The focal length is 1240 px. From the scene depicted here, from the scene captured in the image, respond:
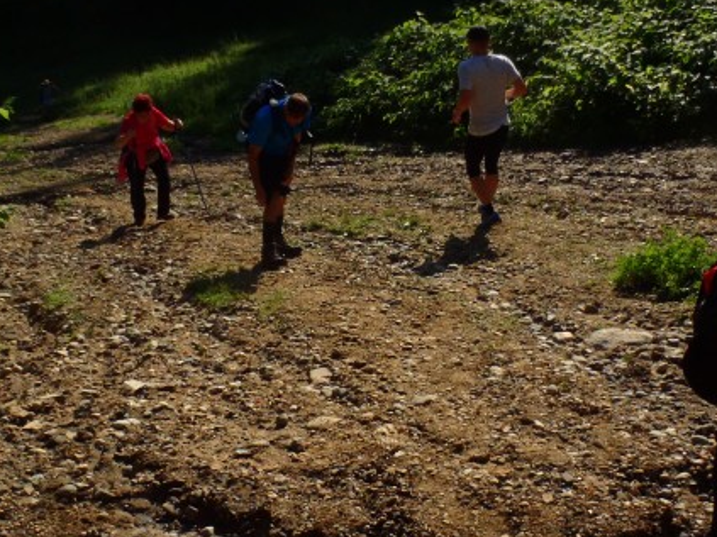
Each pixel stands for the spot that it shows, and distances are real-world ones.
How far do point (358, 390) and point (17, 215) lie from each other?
8.44 m

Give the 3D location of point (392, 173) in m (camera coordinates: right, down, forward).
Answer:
(0.41, -1.13, 14.87)

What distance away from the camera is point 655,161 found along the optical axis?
44.2 feet

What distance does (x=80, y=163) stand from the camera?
18.8m

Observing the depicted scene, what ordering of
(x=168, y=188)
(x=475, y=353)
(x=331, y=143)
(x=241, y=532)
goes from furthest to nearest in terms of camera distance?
(x=331, y=143), (x=168, y=188), (x=475, y=353), (x=241, y=532)

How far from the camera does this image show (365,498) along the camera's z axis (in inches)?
229

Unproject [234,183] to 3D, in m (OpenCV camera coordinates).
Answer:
(-1.51, -1.03, 15.24)

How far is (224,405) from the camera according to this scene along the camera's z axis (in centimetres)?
723

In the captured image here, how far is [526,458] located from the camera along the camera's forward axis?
19.7 ft

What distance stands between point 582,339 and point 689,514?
7.80ft

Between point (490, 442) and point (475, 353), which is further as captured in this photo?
point (475, 353)

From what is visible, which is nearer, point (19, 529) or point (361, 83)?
point (19, 529)

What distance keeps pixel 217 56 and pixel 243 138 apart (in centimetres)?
1908

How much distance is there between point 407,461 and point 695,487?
1.41 metres

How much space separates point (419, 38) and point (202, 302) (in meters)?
12.1

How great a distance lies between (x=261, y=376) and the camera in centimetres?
765

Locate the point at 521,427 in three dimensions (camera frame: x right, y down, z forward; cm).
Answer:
(84, 83, 636)

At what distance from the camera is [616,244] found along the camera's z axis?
995 centimetres

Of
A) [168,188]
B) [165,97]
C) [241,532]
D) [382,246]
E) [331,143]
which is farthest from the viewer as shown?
[165,97]

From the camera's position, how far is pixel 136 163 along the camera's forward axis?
12.7 meters

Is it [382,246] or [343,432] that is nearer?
[343,432]

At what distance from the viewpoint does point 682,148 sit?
14179mm

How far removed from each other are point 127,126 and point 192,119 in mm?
9243
